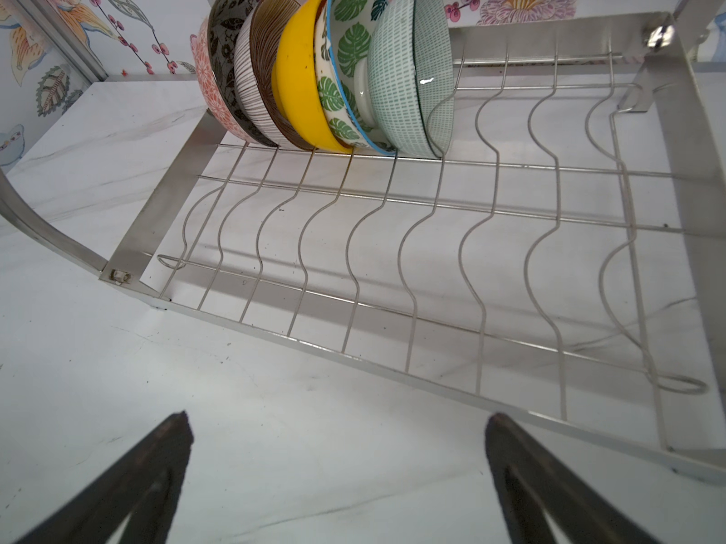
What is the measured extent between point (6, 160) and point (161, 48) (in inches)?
12.43

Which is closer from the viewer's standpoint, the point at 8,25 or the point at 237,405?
the point at 237,405

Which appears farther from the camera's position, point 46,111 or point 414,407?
point 46,111

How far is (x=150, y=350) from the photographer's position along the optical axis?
0.25m

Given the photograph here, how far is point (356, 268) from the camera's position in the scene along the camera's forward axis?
249 mm

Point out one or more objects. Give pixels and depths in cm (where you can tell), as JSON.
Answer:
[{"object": "pink-patterned bowl", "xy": [205, 85], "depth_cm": 22.7}, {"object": "yellow bowl", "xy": [301, 81], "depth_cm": 20.6}, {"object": "green leaf-print bowl", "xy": [343, 61]}, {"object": "pale mint bowl", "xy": [399, 90], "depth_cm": 18.9}]

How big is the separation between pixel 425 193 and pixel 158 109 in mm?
429

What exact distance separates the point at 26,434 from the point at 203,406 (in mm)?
163

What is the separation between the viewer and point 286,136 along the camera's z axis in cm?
23.9

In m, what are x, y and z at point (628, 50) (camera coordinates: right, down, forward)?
(0.207, -0.163, 0.255)

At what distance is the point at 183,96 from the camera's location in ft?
1.40

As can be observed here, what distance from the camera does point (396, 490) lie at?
0.617 feet

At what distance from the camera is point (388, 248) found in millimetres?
250

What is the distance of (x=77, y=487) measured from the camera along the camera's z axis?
0.21m

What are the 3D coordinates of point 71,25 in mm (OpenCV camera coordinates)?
(-505, -397, 465)

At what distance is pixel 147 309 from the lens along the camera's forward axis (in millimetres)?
269

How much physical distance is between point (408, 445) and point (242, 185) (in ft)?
0.88

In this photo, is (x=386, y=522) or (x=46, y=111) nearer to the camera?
(x=386, y=522)
